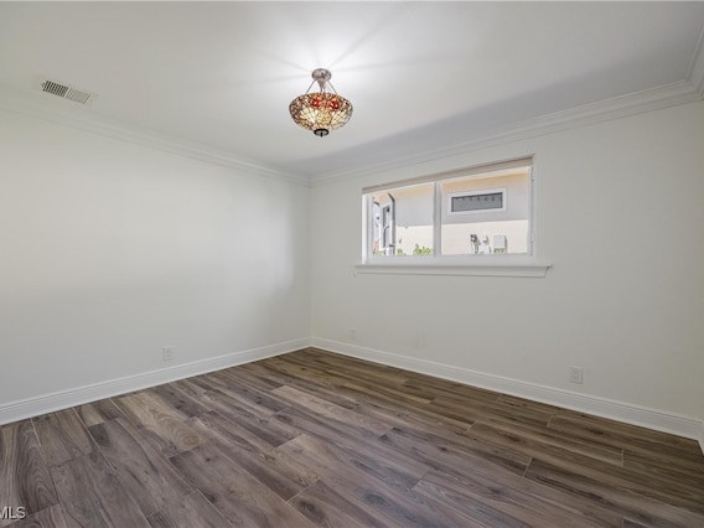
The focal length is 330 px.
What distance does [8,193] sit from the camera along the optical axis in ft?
7.38

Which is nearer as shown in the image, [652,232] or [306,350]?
[652,232]

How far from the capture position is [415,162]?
3567mm

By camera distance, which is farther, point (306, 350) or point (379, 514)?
point (306, 350)

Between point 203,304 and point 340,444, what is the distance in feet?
6.90

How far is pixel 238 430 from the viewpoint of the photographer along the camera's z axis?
223cm

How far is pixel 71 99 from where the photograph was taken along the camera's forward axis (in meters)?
2.32

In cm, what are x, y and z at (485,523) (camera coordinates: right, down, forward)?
(58, 114, 149)

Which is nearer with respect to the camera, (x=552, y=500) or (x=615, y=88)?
(x=552, y=500)

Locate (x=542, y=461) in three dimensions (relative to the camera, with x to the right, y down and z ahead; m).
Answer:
(1.09, 1.14, 1.96)

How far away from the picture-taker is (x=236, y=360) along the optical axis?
3664mm

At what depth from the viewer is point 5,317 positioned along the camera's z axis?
224 cm

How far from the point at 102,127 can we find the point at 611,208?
4060 millimetres

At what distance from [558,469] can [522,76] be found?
2.37m

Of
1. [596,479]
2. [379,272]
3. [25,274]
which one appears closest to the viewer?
[596,479]

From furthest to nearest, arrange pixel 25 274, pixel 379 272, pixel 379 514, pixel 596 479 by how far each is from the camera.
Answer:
1. pixel 379 272
2. pixel 25 274
3. pixel 596 479
4. pixel 379 514

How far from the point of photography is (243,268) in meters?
3.78

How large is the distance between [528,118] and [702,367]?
6.91ft

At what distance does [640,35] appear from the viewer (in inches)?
71.4

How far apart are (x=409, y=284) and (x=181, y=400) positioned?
2.42m

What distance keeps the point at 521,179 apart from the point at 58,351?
4.12 metres

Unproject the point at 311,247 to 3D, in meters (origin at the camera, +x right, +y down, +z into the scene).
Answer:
(-0.57, -0.23, 4.58)

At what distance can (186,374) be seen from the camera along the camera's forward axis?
10.6 ft
